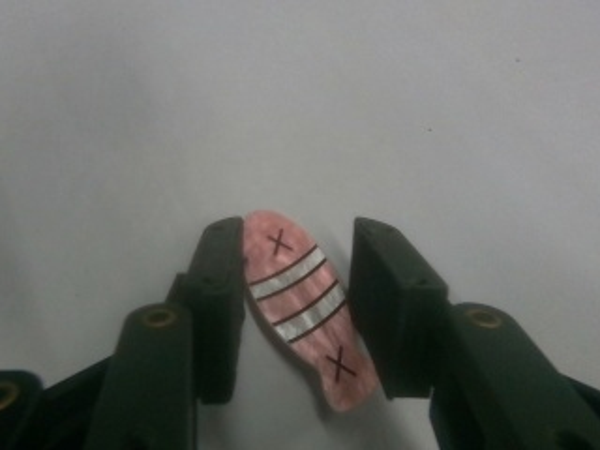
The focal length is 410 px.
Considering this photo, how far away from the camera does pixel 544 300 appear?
11.7 cm

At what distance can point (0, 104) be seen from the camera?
0.132 meters

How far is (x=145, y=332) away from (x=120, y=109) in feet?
0.333

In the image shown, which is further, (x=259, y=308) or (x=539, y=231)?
(x=539, y=231)

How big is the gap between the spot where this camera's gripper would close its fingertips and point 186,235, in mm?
32

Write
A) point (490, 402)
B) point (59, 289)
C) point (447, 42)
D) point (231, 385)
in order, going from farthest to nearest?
point (447, 42), point (59, 289), point (231, 385), point (490, 402)

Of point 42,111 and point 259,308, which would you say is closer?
point 259,308

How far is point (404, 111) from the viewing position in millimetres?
144

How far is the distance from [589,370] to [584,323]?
1.2 cm

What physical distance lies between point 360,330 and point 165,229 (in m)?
0.063

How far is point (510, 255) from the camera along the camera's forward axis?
0.402 feet

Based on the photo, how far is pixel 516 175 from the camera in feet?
0.444

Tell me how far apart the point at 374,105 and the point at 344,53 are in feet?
0.089

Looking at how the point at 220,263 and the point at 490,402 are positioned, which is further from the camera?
the point at 220,263

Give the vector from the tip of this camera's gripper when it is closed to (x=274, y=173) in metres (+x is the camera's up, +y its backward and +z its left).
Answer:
(0.025, -0.016, 0.006)

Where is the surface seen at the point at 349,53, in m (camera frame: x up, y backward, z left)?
(0.065, -0.156, -0.018)

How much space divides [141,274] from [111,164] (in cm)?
4.0

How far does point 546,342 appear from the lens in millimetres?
112

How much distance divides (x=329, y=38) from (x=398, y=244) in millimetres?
108

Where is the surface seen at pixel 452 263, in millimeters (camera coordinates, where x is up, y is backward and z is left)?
(-11, -120, -43)

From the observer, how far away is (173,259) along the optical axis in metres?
0.113

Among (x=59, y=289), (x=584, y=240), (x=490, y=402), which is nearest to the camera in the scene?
(x=490, y=402)

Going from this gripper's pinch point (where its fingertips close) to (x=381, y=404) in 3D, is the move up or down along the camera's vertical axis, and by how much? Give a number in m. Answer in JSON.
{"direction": "down", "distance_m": 0.035}

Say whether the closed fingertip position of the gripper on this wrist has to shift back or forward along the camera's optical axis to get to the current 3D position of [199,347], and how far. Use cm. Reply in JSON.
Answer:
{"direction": "back", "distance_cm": 4.3}

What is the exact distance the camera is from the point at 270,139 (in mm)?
134

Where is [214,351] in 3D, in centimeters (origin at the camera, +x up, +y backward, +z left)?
(-2.2, -7.0, 1.5)

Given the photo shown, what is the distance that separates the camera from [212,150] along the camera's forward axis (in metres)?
0.130
